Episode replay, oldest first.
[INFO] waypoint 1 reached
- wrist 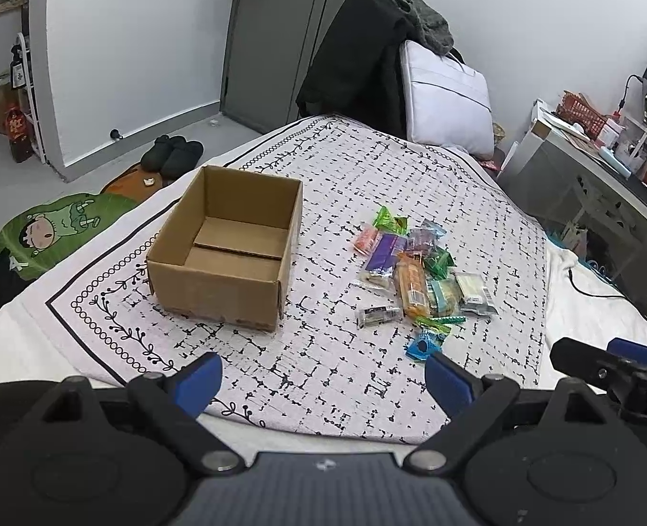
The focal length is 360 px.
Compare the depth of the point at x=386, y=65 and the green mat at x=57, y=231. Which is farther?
The green mat at x=57, y=231.
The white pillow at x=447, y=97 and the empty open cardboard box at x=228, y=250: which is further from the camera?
The white pillow.
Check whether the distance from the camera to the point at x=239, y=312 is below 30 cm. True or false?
False.
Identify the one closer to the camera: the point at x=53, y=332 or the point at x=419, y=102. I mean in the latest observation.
The point at x=53, y=332.
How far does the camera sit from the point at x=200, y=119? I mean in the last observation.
164.8 cm.
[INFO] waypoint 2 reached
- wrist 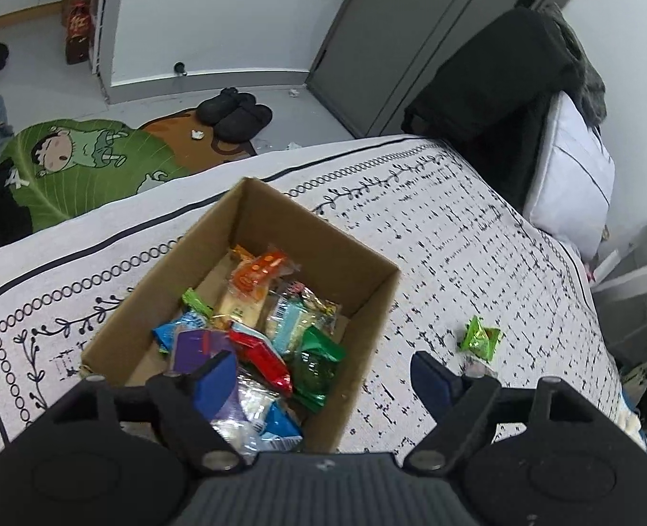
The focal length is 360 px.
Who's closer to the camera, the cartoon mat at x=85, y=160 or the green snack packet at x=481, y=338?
The green snack packet.
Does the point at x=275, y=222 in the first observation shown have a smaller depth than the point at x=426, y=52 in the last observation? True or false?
True.
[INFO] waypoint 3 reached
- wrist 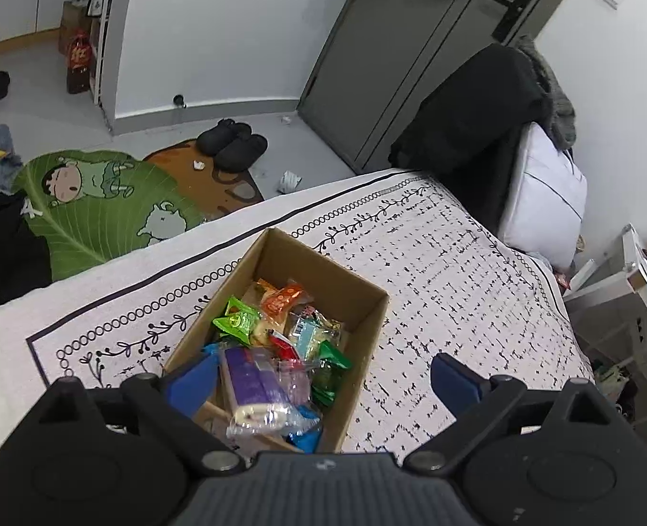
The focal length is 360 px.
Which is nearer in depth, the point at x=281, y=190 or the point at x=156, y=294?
The point at x=156, y=294.
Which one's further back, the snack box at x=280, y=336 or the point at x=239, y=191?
The point at x=239, y=191.
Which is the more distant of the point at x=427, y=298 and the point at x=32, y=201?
The point at x=32, y=201.
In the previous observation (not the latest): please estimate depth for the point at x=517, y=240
54.9 cm.
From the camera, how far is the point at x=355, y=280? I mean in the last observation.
37.9 cm.
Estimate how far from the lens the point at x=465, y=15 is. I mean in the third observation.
94.1 cm.
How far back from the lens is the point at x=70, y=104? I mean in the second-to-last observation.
92.2 cm.
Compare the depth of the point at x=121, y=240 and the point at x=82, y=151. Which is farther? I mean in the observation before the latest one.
The point at x=82, y=151.
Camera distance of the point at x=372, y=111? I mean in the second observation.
133.6 cm.
